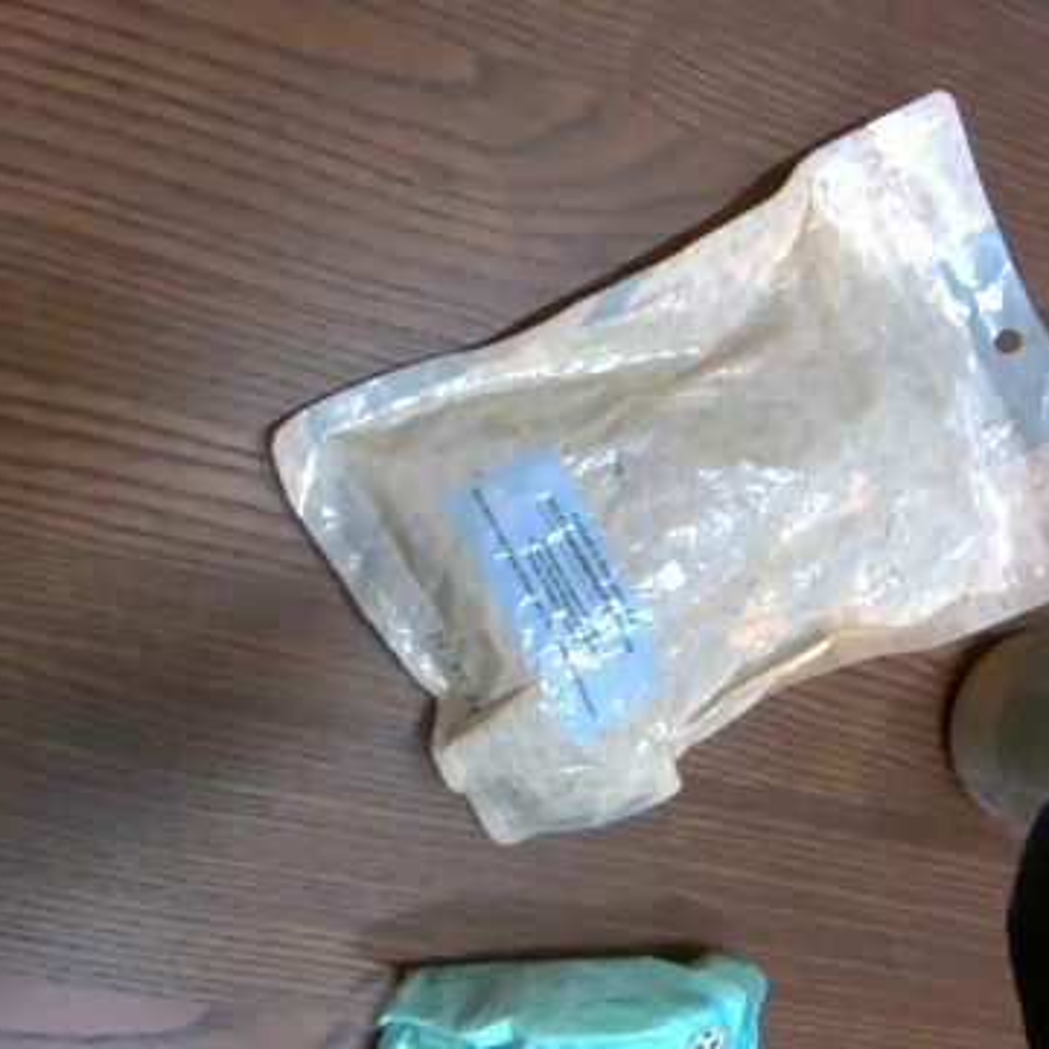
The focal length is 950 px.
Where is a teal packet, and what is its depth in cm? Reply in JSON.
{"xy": [584, 1003], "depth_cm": 27.4}
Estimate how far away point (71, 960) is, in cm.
26.2
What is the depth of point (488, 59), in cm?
27.3
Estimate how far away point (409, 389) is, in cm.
26.8
